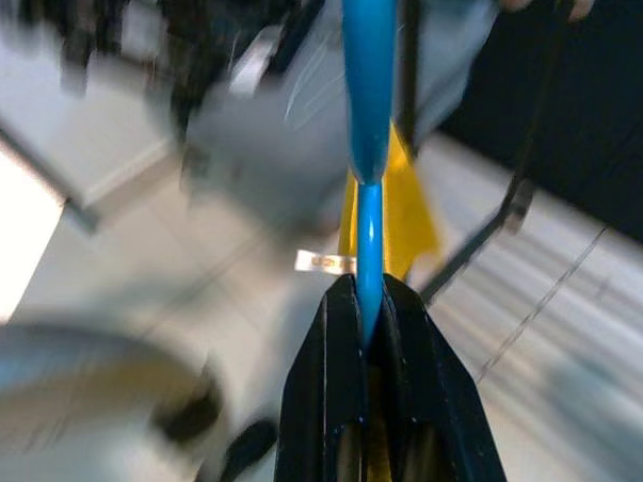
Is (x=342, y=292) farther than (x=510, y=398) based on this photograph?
No

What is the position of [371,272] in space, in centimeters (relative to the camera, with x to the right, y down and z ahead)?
(1.0, 0.6, 8.7)

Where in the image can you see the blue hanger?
(367, 107)

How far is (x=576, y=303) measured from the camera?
79.2cm

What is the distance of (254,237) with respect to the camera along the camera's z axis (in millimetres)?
1029

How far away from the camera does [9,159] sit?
1059 millimetres

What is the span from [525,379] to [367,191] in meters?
0.80

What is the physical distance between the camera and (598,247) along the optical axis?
0.83 meters

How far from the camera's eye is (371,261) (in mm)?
88

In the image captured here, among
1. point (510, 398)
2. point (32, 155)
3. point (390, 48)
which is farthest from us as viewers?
point (32, 155)

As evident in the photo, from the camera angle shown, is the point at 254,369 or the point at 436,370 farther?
the point at 254,369

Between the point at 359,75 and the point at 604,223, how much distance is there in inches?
37.90

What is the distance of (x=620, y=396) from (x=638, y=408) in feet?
0.09

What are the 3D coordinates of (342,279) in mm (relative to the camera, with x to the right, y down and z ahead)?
(5, 8, 93)

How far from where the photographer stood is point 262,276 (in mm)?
968

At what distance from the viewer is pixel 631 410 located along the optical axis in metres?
0.70

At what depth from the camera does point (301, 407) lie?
0.225 ft

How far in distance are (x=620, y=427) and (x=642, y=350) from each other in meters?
0.14
